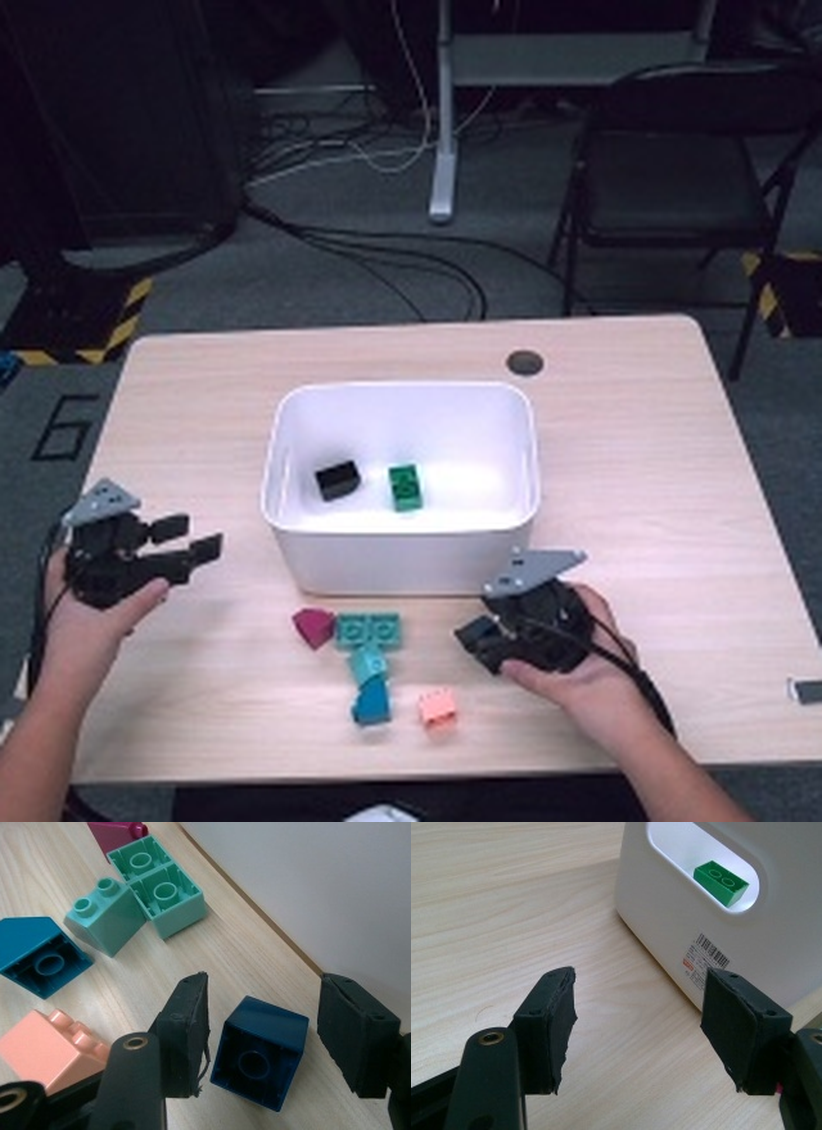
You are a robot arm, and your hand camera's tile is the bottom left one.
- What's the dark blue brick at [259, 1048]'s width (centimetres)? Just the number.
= 3.1
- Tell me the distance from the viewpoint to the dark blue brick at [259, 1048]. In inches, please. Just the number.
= 4.5
